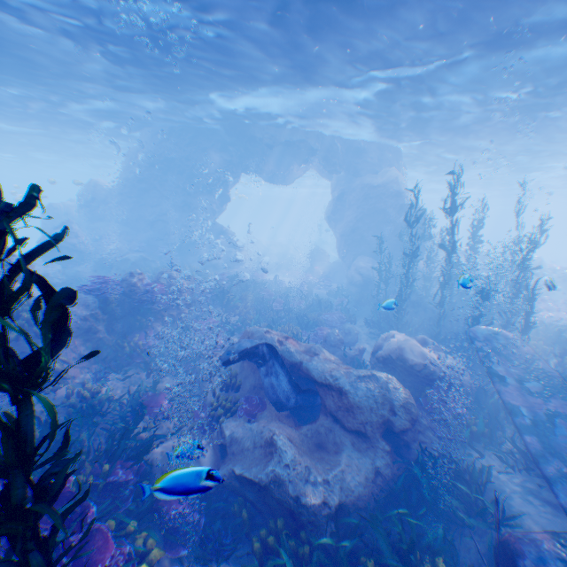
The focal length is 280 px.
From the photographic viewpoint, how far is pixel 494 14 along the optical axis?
30.1ft

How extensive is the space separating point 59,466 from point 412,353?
372 inches

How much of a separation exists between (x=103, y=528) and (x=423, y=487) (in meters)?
6.62

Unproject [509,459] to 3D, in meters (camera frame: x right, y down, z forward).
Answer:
(5.93, 4.61, 7.43)

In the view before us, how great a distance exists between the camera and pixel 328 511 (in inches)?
230

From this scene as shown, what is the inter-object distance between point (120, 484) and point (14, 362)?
5.25 m

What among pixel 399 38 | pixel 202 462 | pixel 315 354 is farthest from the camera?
pixel 399 38

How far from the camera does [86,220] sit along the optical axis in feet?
86.0

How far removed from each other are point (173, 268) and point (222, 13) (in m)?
9.93

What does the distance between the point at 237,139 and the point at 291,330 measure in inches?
642

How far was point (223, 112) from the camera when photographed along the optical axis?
19.1 m

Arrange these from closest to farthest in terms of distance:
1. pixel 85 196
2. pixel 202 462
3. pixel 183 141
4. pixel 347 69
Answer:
pixel 202 462
pixel 347 69
pixel 183 141
pixel 85 196

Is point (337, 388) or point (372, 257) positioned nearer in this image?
point (337, 388)

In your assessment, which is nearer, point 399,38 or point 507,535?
point 507,535

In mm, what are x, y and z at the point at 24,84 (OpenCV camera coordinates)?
(-15039, -11543, 16453)

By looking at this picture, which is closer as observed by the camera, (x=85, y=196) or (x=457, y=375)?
(x=457, y=375)

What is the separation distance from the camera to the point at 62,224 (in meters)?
20.5

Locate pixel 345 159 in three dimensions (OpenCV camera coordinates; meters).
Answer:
(5.18, -10.46, 23.83)

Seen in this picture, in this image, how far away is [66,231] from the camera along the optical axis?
8.02 ft

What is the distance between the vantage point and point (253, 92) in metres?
15.8

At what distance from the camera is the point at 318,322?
16.4 m

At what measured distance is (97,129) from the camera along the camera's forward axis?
24750 millimetres

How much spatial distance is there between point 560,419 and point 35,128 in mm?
38835
